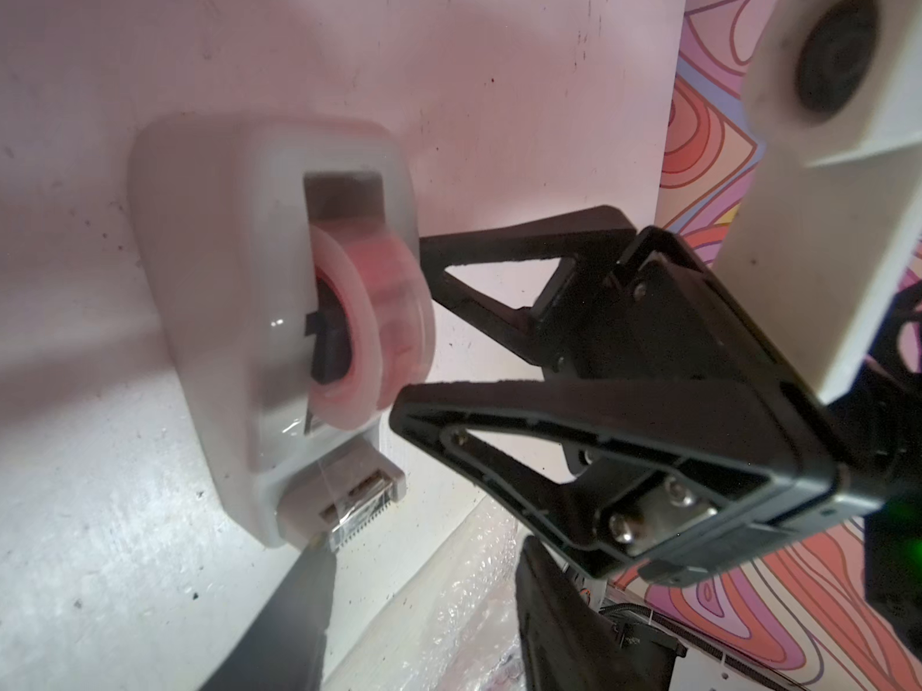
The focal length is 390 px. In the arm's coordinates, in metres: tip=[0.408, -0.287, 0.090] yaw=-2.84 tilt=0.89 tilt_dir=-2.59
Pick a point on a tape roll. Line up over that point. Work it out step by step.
Tape roll: at (366, 263)
Going straight down, the gripper lands at: (328, 493)
Gap right in the image ≈ 0.000 m
Gap up in the image ≈ 0.065 m
Image right, in the arm's axes = (cos(yaw), sin(yaw)) = (cos(-2.84), sin(-2.84)) = (-0.955, -0.297)
Image up, in the arm's axes = (-sin(yaw), cos(yaw)) = (0.297, -0.955)
Move = gap right × image right + gap up × image up = 0.000 × (-0.955, -0.297) + 0.065 × (0.297, -0.955) = (0.019, -0.062) m
New position = tip + move = (0.408, -0.287) + (0.019, -0.062) = (0.427, -0.349) m
Length of the move = √(0.019² + (-0.062)²) = 0.065 m
Lined up already (within 0.02 m)? 0.065 ≥ 0.02, so no
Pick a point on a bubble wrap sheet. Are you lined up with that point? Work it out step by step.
Bubble wrap sheet: at (440, 641)
Going straight down, the gripper lands at: (328, 493)
Gap right in the image ≈ 0.108 m
Gap up in the image ≈ -0.192 m
Image right, in the arm's axes = (cos(yaw), sin(yaw)) = (cos(-2.84), sin(-2.84)) = (-0.955, -0.297)
Image up, in the arm's axes = (-sin(yaw), cos(yaw)) = (0.297, -0.955)
Move = gap right × image right + gap up × image up = 0.108 × (-0.955, -0.297) + (-0.192) × (0.297, -0.955) = (-0.160, 0.151) m
New position = tip + move = (0.408, -0.287) + (-0.160, 0.151) = (0.248, -0.136) m
Length of the move = √((-0.160)² + 0.151²) = 0.220 m
Lined up (within 0.02 m)? 0.220 ≥ 0.02, so no
